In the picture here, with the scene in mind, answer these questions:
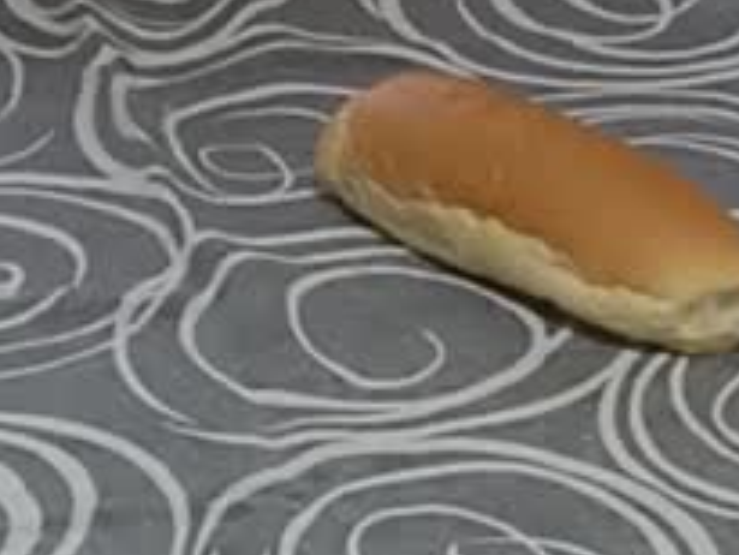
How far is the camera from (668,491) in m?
1.10

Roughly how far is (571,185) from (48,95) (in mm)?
312

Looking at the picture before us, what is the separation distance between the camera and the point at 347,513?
42.6 inches

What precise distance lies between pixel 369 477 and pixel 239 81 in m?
0.38

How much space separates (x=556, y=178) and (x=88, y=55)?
0.33 metres

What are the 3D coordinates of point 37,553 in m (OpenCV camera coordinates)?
(-0.11, 0.09, 1.06)

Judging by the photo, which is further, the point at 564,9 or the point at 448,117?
the point at 564,9

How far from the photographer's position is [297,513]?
1.08m

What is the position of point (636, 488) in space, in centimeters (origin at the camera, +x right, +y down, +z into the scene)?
(9, 7, 110)

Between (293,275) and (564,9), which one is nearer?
(293,275)

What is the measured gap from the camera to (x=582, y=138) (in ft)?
4.08

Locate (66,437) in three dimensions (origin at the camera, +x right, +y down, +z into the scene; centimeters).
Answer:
(-10, 6, 113)

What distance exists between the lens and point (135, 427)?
44.8 inches

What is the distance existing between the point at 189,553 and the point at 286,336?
17 centimetres

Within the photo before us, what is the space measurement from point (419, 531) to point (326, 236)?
0.81ft

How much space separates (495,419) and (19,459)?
0.55 feet

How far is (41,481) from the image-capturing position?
3.62 feet

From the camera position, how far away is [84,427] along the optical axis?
3.74 ft

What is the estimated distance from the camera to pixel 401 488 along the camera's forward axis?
3.61 ft

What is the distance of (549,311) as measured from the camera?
1226 mm
